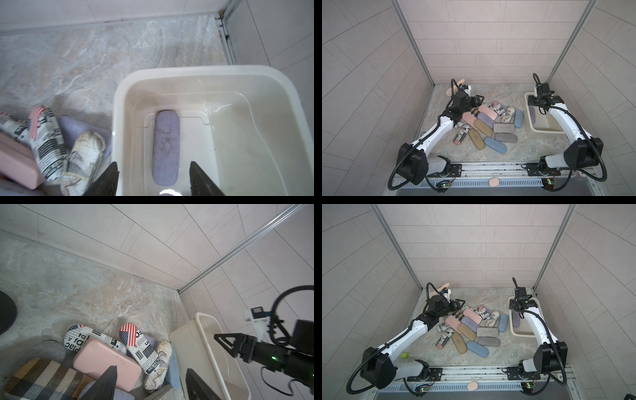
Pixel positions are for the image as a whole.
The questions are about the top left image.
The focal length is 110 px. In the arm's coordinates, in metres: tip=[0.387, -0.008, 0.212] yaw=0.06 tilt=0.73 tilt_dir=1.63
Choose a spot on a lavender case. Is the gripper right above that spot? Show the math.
Lavender case: at (166, 147)
Where the gripper would land: (152, 146)
Offset right in the image ≈ 0.033 m
Offset up in the image ≈ 0.000 m
Image right, in the arm's axes = (cos(yaw), sin(yaw)) = (cos(0.06), sin(0.06)) = (0.998, 0.060)
Image up, in the arm's axes = (-sin(yaw), cos(yaw)) = (-0.060, 0.998)
Move = offset right × image right + offset up × image up = 0.033 × (0.998, 0.060) + 0.000 × (-0.060, 0.998) = (0.033, 0.002) m
New position = tip + move = (0.387, -0.008) + (0.033, 0.002) = (0.420, -0.006) m
Distance to move = √(0.033² + 0.002²) = 0.033 m
Lined up (within 0.02 m)? 0.033 ≥ 0.02, so no
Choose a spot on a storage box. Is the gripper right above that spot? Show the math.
Storage box: at (204, 69)
Where the gripper would land: (152, 146)
Offset right in the image ≈ 0.068 m
Offset up in the image ≈ 0.105 m
Image right, in the arm's axes = (cos(yaw), sin(yaw)) = (cos(0.06), sin(0.06)) = (0.998, 0.060)
Image up, in the arm's axes = (-sin(yaw), cos(yaw)) = (-0.060, 0.998)
Move = offset right × image right + offset up × image up = 0.068 × (0.998, 0.060) + 0.105 × (-0.060, 0.998) = (0.062, 0.109) m
New position = tip + move = (0.387, -0.008) + (0.062, 0.109) = (0.449, 0.101) m
Distance to move = √(0.062² + 0.109²) = 0.125 m
Lined up (within 0.02 m)? 0.125 ≥ 0.02, so no
